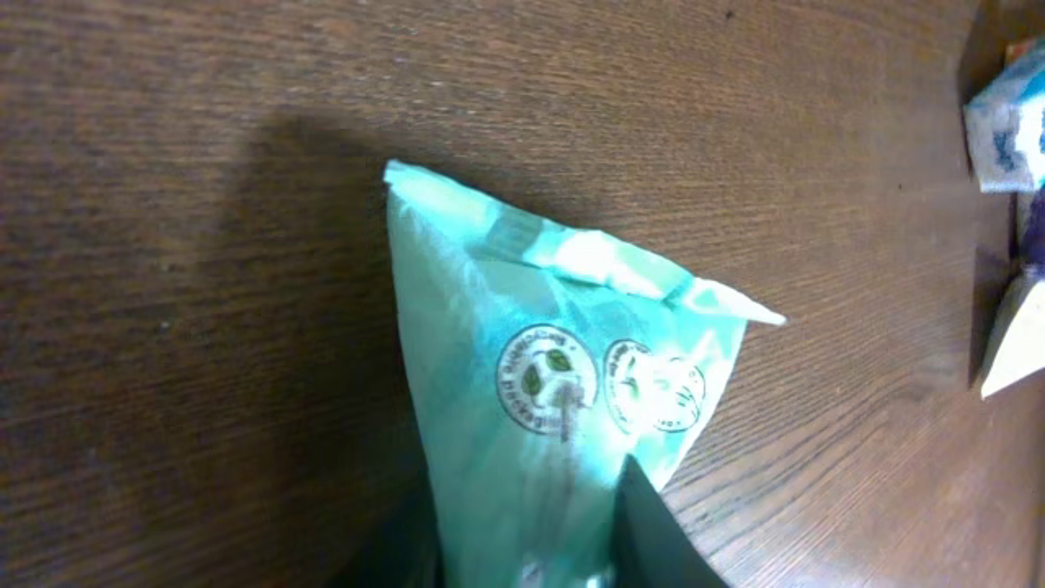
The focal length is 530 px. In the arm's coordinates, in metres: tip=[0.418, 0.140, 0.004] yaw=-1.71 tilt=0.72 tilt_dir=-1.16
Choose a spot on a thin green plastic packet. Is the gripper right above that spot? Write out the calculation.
Thin green plastic packet: at (572, 340)
Going straight down, the gripper lands at: (477, 462)
Offset right in the picture ≈ -0.005 m (measured parallel to the ground, though from here the point appears right of the landing spot)
Offset up in the picture ≈ 0.030 m
Picture right, in the arm's axes = (cos(yaw), sin(yaw)) = (cos(-1.71), sin(-1.71)) = (-0.139, -0.990)
Picture up, in the arm's axes = (-sin(yaw), cos(yaw)) = (0.990, -0.139)
Move = offset right * picture right + offset up * picture up = -0.005 * (-0.139, -0.990) + 0.030 * (0.990, -0.139) = (0.030, 0.001) m
New position = tip + move = (0.418, 0.140) + (0.030, 0.001) = (0.448, 0.141) m
Length of the move = sqrt(0.030^2 + 0.001^2) = 0.030 m
Lined up (within 0.02 m)? 0.030 >= 0.02, so no
